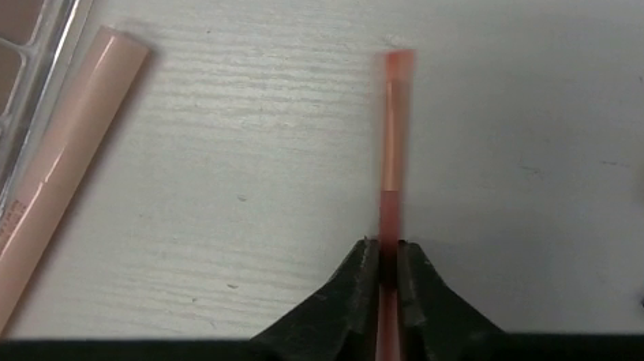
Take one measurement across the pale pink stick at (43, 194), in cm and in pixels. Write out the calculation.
Physical size: about 1.3 cm
Edge pixels: (22, 183), (67, 207)
Apparent size = sqrt((67 - 22)^2 + (207 - 183)^2) = 51 px
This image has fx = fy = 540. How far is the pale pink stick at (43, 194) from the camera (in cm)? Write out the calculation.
Depth = focal length * physical size / apparent size = 540 * 1.3 / 51 = 13.8 cm
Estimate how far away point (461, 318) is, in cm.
8.9
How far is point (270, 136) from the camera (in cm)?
14.8
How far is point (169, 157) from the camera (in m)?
0.15
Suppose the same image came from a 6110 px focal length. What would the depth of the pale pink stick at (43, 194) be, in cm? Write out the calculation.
Depth = focal length * physical size / apparent size = 6110 * 1.3 / 51 = 155.7 cm
